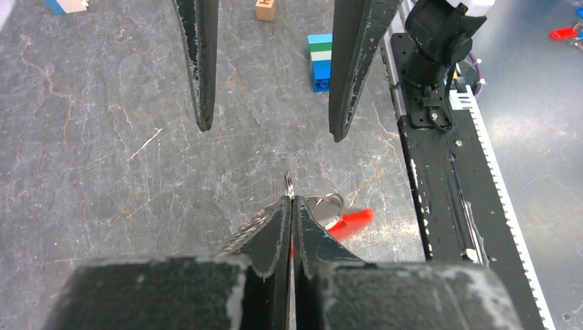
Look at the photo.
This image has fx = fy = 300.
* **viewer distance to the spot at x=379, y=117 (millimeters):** 470
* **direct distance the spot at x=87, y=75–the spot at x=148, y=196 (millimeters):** 265
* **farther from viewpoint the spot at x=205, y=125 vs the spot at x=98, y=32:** spot at x=98, y=32
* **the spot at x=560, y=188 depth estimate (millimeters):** 419
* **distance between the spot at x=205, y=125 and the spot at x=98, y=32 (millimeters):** 583
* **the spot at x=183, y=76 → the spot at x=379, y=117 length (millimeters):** 334
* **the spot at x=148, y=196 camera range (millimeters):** 414
